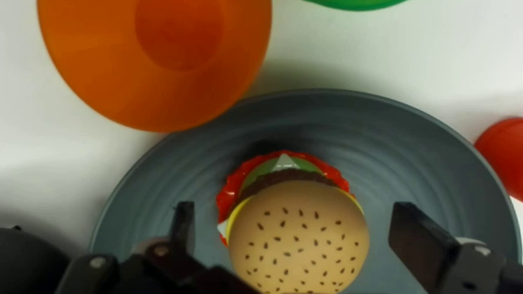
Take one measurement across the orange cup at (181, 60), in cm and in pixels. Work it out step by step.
Real span: about 7.2 cm
Edge pixels: (52, 60), (263, 60)
Apparent span = 263 - 52 = 211 px
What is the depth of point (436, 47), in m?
0.200
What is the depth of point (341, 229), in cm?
16.3
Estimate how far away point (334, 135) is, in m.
0.207
